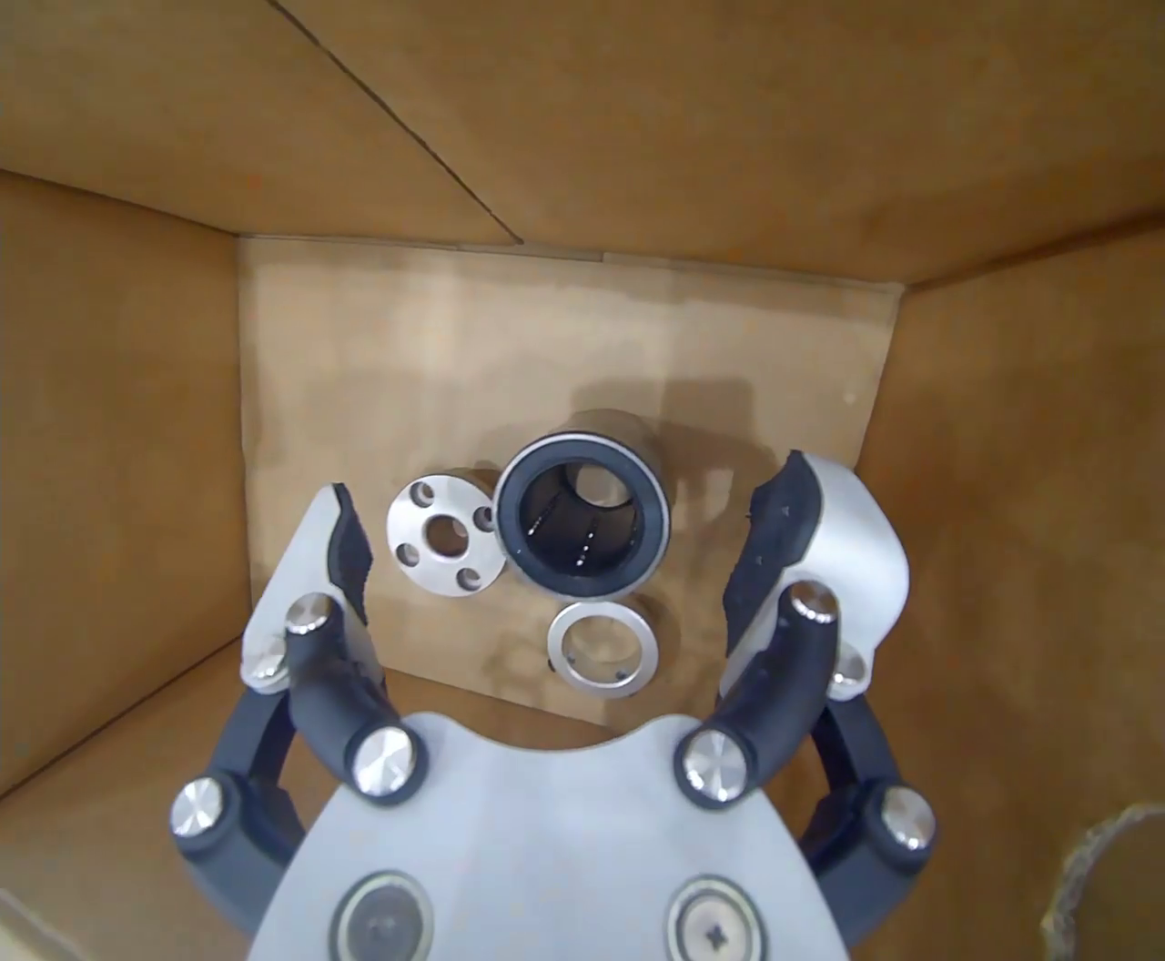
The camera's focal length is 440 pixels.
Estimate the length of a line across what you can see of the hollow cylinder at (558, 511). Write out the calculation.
Physical size ≈ 5.0 cm
Endpoints: (496, 521), (666, 494)
Size in the image = √((666 − 496)² + (521 − 494)²) = 172 px
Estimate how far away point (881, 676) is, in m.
0.126
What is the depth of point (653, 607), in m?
0.196
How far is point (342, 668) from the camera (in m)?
0.071
